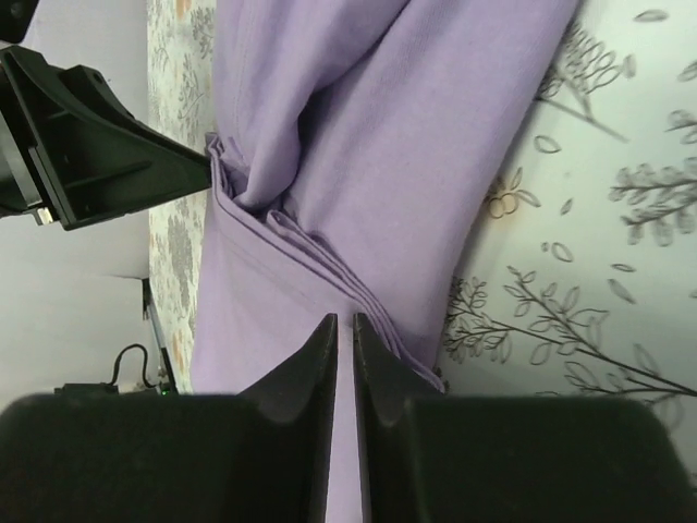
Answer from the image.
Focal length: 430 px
Input: Robot self-check: advance 74 millimeters in gripper direction; still short of the purple cloth located at <342, 211>? Format: JSON
Output: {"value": false}
Input: L/R offset to the purple cloth located at <342, 211> from the tips in millimetres? Format: JSON Count left as positive.
Output: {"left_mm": 1}
